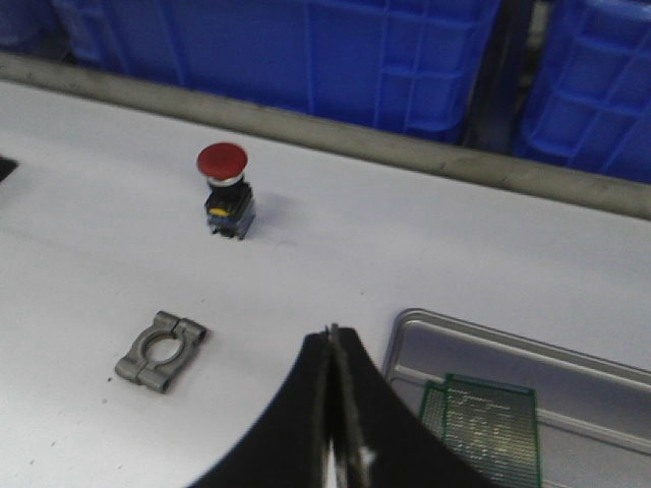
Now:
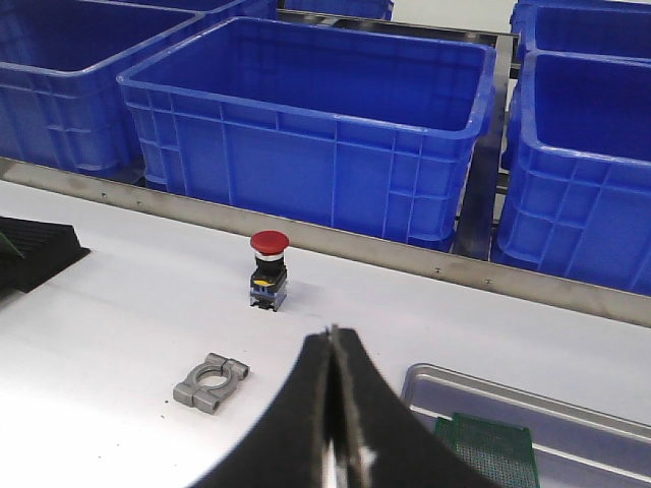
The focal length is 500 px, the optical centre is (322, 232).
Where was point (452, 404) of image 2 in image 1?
[446, 357]
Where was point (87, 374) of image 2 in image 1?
[19, 344]
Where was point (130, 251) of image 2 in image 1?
[65, 160]
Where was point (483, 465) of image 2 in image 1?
[475, 441]
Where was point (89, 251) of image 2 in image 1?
[16, 165]
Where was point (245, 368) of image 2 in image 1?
[201, 330]
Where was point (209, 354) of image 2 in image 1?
[158, 313]
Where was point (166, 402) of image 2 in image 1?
[108, 380]
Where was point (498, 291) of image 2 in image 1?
[516, 189]
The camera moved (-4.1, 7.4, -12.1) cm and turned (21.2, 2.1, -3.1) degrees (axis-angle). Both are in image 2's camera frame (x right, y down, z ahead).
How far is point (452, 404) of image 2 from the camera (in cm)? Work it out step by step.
In image 1: (446, 357)
Lens distortion: small
Without the rotation = (446, 357) rotated by (-21.2, -2.1, 3.1) degrees = (434, 591)
Shift in y = 591 − 404 = 187 px
Pixels from centre = 591 − 232 = 359 px
Depth = (focal length × move down − pixels from centre × move ahead) / shift = (500 × 7.4 − 359 × (-12.1)) / 187 = (3700 − (-4343.9)) / 187 = 8043.9 / 187 = 43.0 cm
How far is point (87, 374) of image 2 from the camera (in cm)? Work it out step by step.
In image 1: (19, 344)
Lens distortion: small
Without the rotation = (19, 344) rotated by (-21.2, -2.1, 3.1) degrees = (-74, 551)
Shift in y = 551 − 374 = 177 px
Pixels from centre = 551 − 232 = 319 px
Depth = (focal length × move down − pixels from centre × move ahead) / shift = (500 × 7.4 − 319 × (-12.1)) / 177 = (3700 − (-3859.9)) / 177 = 7559.9 / 177 = 42.7 cm
